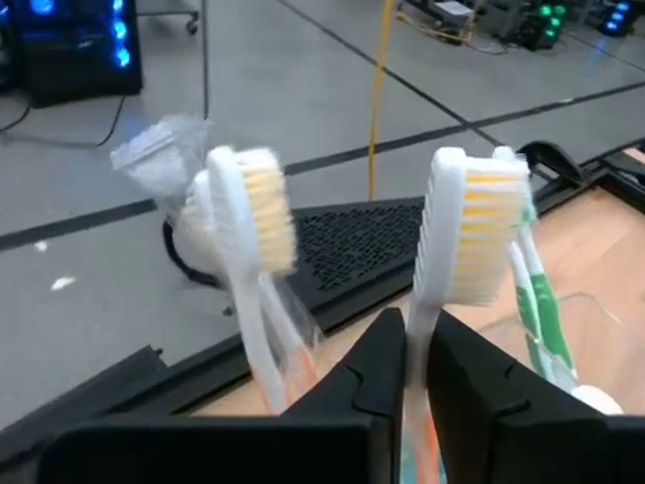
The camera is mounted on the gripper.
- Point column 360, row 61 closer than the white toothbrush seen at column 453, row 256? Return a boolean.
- false
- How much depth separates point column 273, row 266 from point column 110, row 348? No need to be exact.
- 1.0 m
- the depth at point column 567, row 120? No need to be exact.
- 2.8 m
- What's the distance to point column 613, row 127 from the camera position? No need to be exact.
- 2.8 m
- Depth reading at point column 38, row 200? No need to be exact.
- 1.5 m
